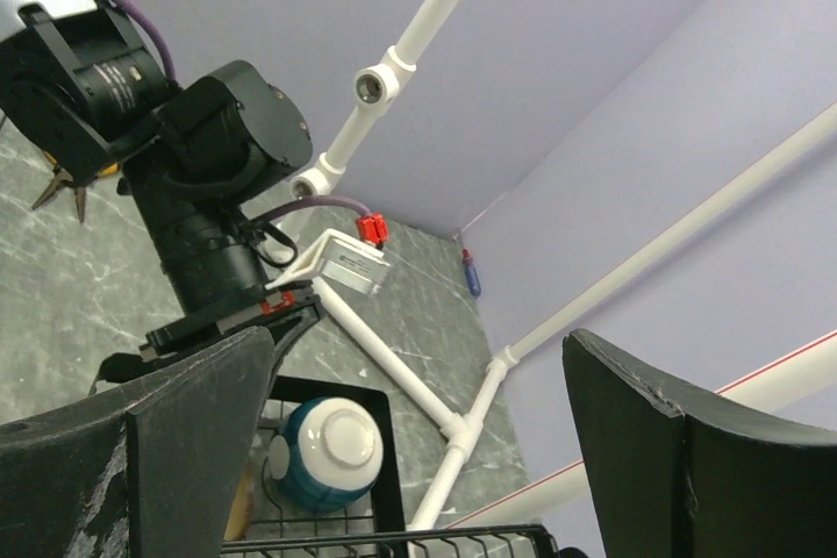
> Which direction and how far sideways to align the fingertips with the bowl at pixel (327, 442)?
left by 9.9 centimetres
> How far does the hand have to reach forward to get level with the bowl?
approximately 10.6 centimetres
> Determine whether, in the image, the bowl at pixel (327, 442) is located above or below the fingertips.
below
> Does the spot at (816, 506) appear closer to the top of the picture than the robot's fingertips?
no
